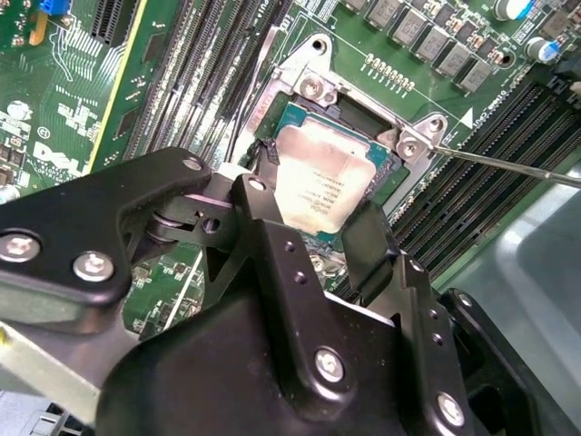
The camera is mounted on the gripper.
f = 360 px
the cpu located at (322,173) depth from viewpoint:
15.0 cm
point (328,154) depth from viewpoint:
14.6 cm
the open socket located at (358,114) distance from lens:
14.4 cm
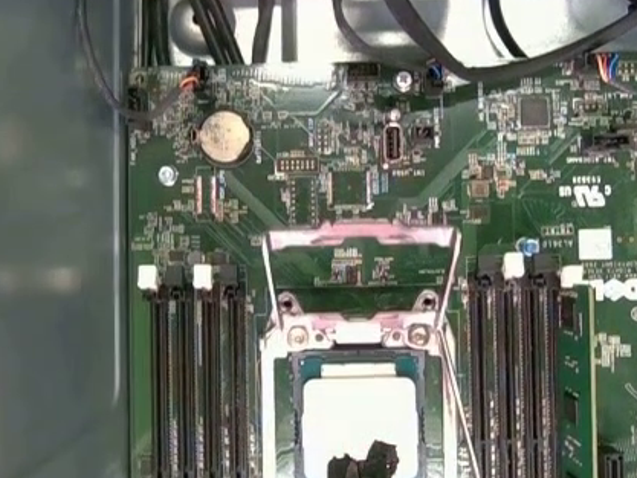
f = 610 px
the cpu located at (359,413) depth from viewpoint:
23.3 cm
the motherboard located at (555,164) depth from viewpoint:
24.2 cm
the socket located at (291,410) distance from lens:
24.0 cm
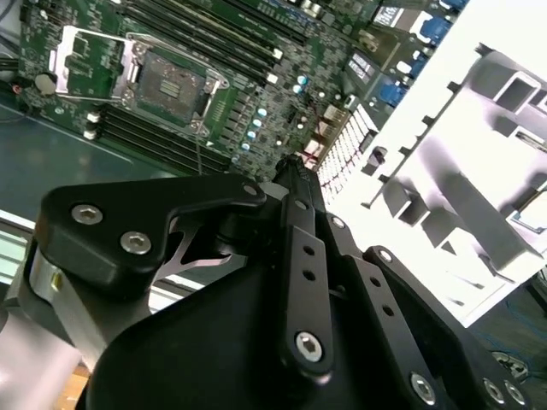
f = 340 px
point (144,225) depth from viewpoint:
8.1 cm
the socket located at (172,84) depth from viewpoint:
33.1 cm
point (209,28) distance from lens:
30.4 cm
